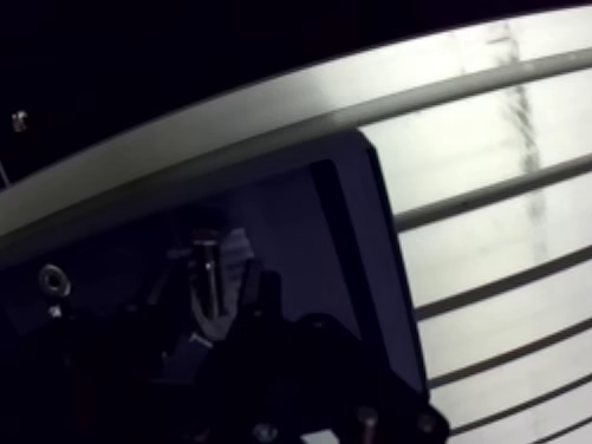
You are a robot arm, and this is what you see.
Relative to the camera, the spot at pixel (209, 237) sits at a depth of 0.177 metres.
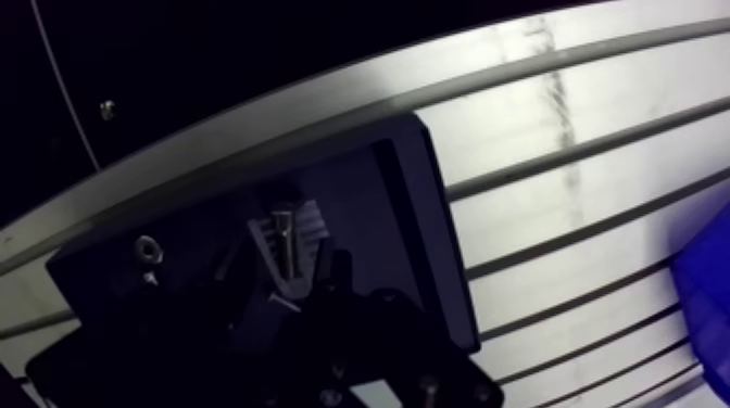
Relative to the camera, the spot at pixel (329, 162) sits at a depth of 0.186 metres.
